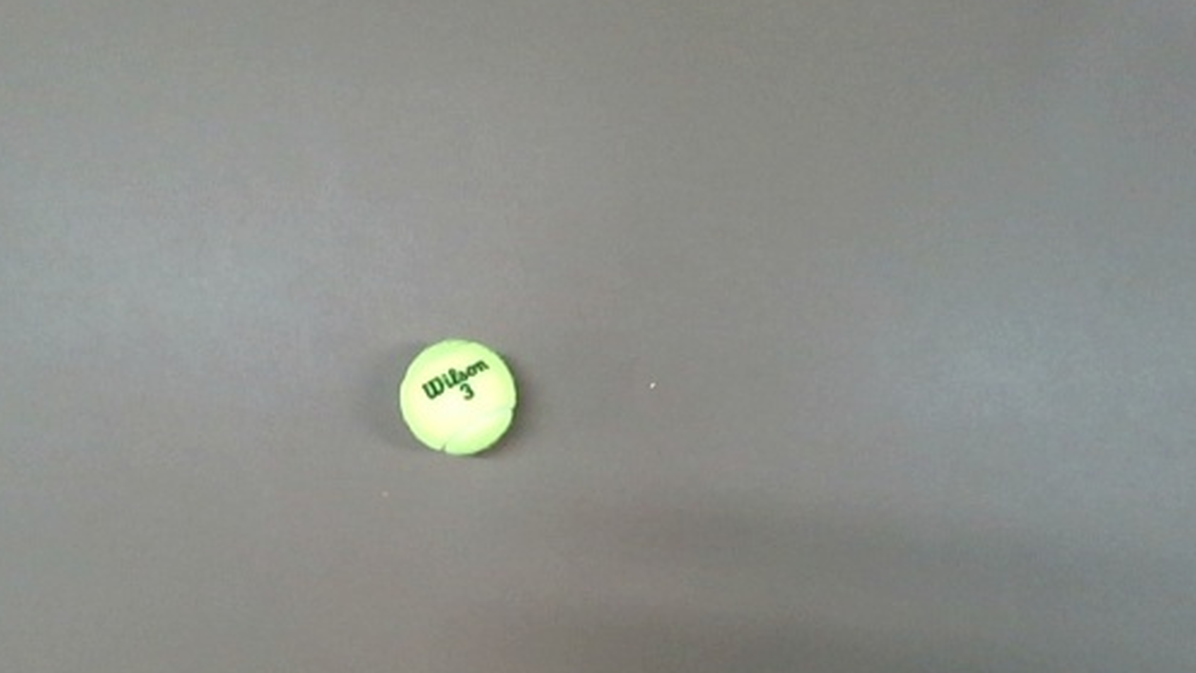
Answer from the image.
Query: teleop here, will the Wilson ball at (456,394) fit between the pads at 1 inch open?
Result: nope
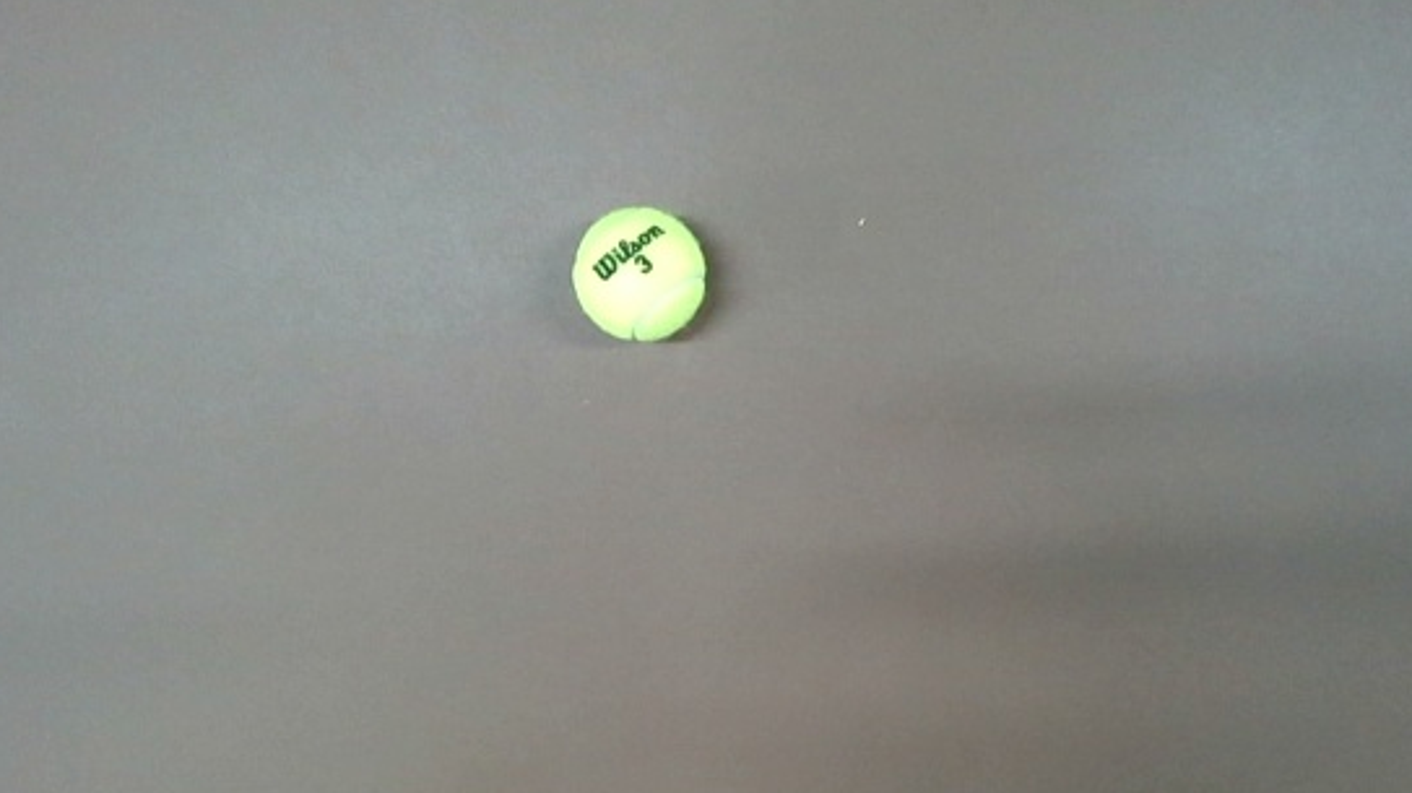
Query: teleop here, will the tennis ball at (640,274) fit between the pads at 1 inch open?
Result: nope
